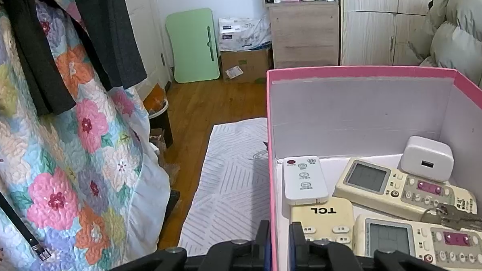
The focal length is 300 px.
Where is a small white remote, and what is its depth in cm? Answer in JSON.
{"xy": [305, 178], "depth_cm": 28.6}
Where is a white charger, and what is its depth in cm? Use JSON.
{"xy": [428, 158], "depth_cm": 26.8}
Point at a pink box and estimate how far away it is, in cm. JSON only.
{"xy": [356, 72], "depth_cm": 26.9}
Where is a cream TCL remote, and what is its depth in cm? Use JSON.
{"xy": [324, 220], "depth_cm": 24.3}
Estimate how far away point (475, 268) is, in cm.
18.6
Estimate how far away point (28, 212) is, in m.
0.497
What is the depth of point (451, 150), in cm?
29.5
